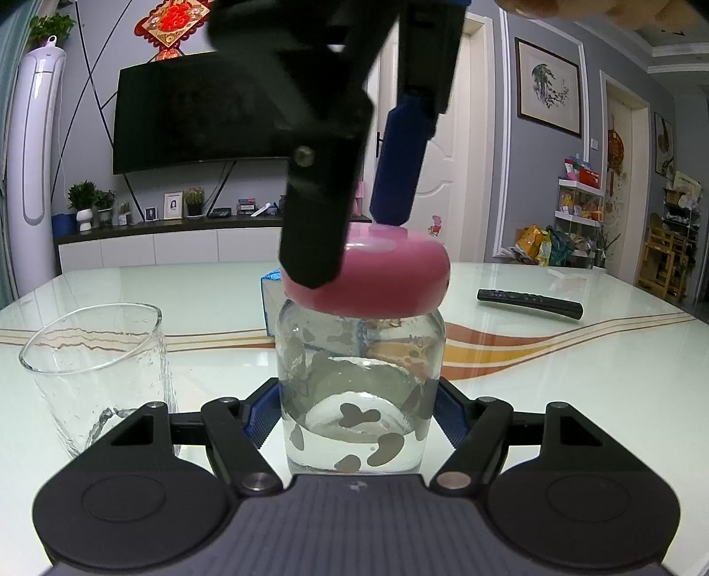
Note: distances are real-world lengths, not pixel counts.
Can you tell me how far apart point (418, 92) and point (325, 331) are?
0.08 metres

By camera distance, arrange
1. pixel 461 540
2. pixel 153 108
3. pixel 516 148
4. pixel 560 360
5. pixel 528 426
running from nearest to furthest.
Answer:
pixel 461 540 → pixel 528 426 → pixel 560 360 → pixel 153 108 → pixel 516 148

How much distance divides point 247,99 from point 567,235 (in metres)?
2.78

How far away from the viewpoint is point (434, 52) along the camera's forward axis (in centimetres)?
7.4

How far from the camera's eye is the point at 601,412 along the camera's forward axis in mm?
184

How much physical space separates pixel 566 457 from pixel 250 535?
0.07m

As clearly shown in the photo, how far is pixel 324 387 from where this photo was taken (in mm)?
108

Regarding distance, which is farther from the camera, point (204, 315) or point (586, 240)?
point (586, 240)

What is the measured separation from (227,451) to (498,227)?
2.81 meters

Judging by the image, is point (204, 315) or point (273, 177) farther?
point (273, 177)

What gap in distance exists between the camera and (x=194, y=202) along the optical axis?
1.73 meters

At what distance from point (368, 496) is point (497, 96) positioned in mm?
2884

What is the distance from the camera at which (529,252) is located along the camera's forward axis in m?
2.46

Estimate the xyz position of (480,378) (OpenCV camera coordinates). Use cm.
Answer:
(9.3, 5.3, 23.3)

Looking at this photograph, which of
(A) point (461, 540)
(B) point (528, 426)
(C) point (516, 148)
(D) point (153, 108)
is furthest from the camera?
(C) point (516, 148)

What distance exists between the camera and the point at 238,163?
175.6cm

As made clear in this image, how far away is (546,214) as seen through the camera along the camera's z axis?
256.1cm

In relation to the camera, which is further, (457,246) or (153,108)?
(457,246)

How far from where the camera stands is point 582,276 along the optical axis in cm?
67.1

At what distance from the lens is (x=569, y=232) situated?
2617 mm

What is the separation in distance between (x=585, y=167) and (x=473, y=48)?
1.59 metres

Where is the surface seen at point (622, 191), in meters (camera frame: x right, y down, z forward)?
(3.035, -1.331, 2.677)

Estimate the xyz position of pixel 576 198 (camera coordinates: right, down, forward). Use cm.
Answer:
(211.3, -105.2, 253.4)
